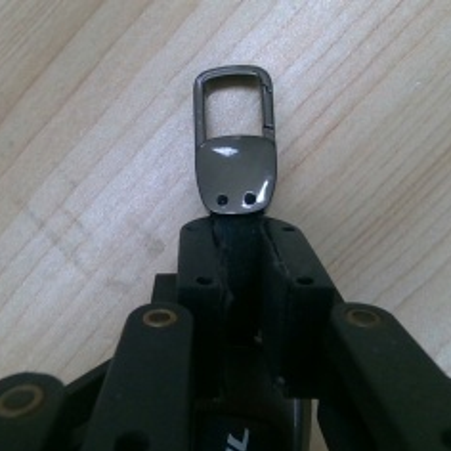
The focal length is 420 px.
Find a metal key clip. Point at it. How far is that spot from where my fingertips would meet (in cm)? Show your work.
Where the fingertips would meet: at (230, 257), depth ≈ 11.4 cm
Metal key clip: at (236, 157), depth ≈ 9.1 cm
Forward = object depth - fingertip depth = 9.1 - 11.4 = -2.3 cm
Right of the fingertips ≈ -0.1 cm
Down from the fingertips ≈ -2.3 cm
Total distance = √(forward² + right² + down²) = √((-2.3)² + (-0.1)² + (-2.3)²) = 3.3 cm
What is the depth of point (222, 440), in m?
0.08
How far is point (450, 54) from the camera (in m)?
0.11
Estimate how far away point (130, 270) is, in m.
0.12
